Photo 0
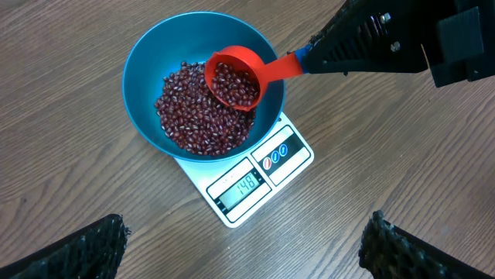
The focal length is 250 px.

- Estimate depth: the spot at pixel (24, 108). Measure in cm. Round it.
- 33 centimeters.
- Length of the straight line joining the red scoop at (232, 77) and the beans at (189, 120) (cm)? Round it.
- 8 centimeters.
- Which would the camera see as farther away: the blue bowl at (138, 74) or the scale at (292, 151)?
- The scale.
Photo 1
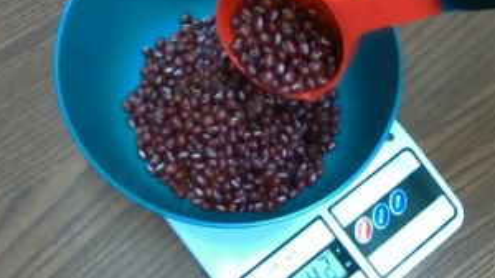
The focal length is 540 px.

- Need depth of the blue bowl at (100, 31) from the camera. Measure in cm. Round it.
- 30 centimeters.
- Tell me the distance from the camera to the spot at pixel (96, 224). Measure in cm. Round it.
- 35 centimeters.
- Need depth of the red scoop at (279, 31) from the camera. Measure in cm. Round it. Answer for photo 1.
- 24 centimeters.
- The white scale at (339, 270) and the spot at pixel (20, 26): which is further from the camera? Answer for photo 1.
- The spot at pixel (20, 26).
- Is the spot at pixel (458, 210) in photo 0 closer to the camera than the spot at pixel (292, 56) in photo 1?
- No.
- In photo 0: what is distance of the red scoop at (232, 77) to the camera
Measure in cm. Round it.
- 25 centimeters.
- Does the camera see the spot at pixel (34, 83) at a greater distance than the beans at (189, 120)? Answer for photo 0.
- Yes.
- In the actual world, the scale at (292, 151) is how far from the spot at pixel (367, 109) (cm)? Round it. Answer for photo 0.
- 15 centimeters.
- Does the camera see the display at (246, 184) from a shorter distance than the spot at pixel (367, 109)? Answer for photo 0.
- Yes.
